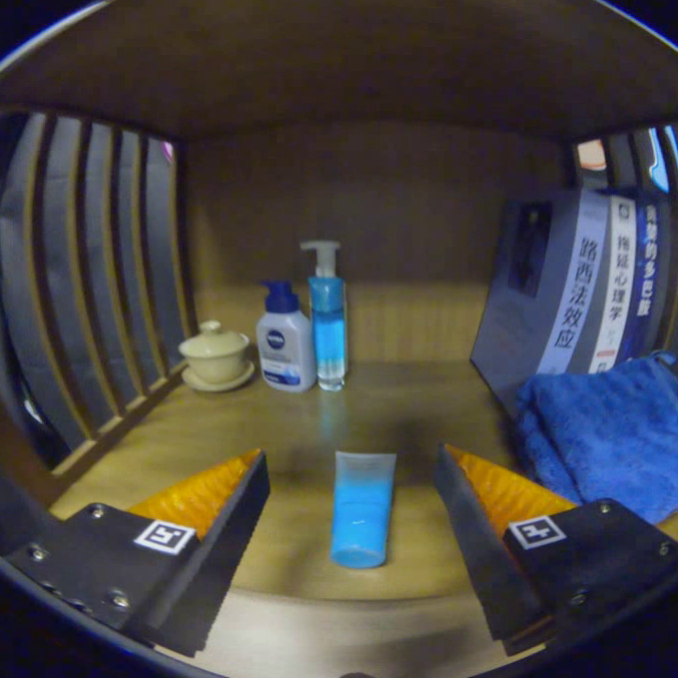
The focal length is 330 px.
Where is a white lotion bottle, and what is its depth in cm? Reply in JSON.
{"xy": [284, 330], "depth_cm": 33.1}
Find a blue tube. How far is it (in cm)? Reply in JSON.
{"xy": [363, 469], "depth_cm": 20.8}
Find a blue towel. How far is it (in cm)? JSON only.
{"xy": [616, 436], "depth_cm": 15.9}
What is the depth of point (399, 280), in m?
0.405
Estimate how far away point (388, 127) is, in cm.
32.9
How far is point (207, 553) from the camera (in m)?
0.063
